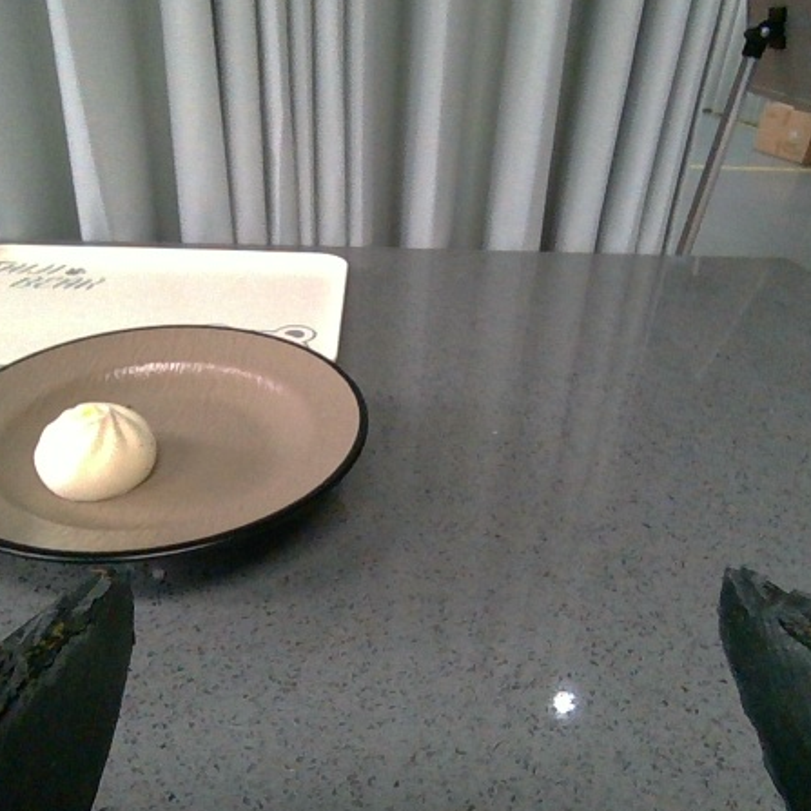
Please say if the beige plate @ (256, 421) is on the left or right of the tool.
Left.
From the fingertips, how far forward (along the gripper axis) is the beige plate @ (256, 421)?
29.1 cm.
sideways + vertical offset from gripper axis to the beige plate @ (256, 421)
Left: 6.5 cm, then down: 14.0 cm.
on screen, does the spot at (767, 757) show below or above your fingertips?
Below.
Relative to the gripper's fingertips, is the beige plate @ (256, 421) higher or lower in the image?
Higher.
